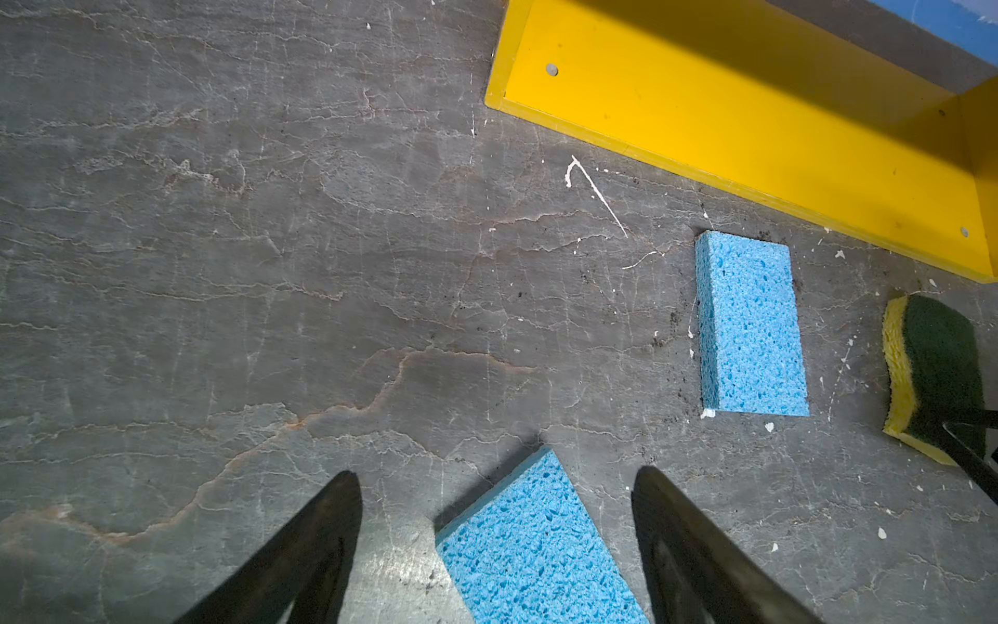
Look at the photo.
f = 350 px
If the gripper must move away from the white scrap at (573,163), should it shift left or right in this view? left
Pushing a blind up over this picture from the bottom, which disappears first: the light blue sponge at (524,555) or the white scrap at (573,163)? the light blue sponge
